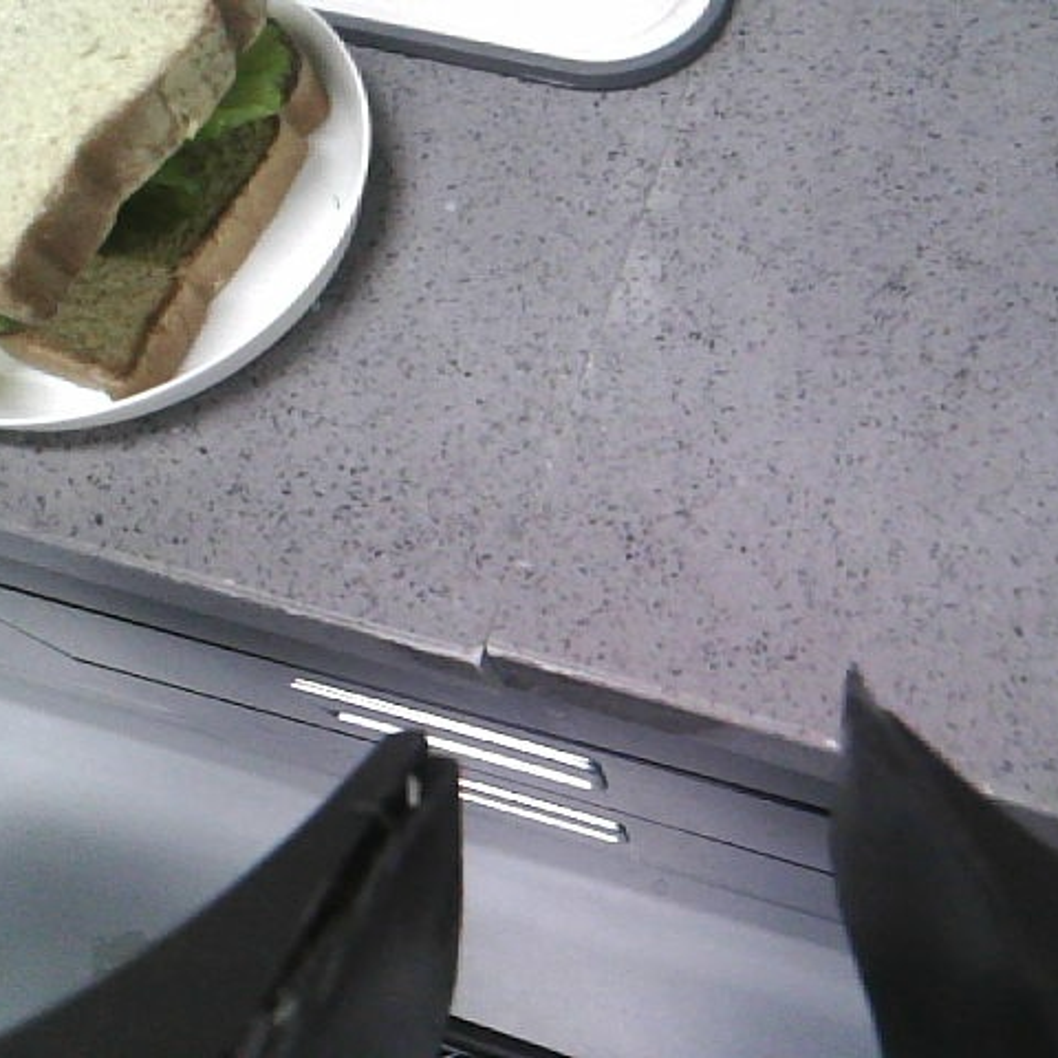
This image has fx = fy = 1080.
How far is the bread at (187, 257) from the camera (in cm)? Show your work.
Physical span ≈ 10.6 cm
Endpoints: (64, 375), (306, 144)
Apparent span = sqrt((306 - 64)^2 + (375 - 144)^2) = 335 px
Depth = focal length * physical span / apparent span = 1080 * 10.6 / 335 = 34.2 cm
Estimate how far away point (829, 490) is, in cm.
30.7
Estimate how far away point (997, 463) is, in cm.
30.8
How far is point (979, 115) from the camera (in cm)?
35.8
